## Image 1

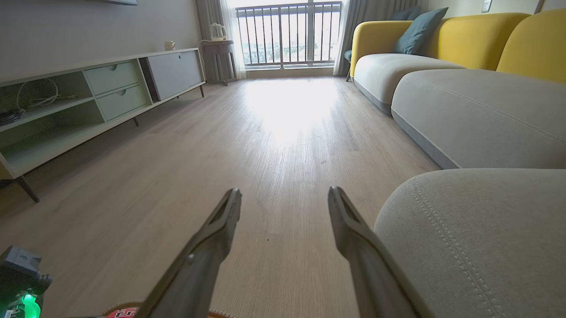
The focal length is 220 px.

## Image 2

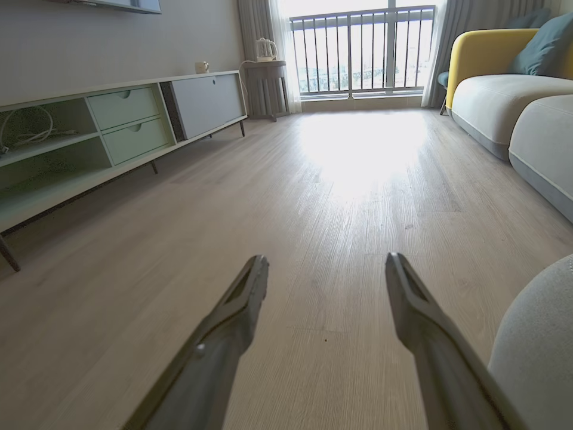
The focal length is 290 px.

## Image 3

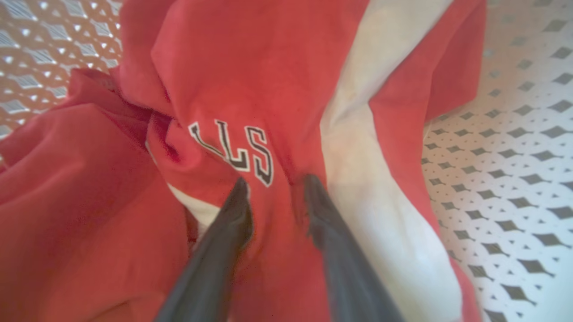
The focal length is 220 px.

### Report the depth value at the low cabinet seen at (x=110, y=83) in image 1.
129 cm

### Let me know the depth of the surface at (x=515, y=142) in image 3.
11 cm

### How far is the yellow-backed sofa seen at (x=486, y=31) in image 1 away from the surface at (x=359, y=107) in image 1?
90 cm

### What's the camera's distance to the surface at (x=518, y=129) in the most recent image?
11 cm

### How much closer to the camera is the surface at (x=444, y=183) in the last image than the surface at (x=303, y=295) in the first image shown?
40 cm

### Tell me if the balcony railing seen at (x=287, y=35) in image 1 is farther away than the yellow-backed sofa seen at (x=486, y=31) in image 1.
yes

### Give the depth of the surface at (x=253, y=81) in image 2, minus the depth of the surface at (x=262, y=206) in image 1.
226 cm

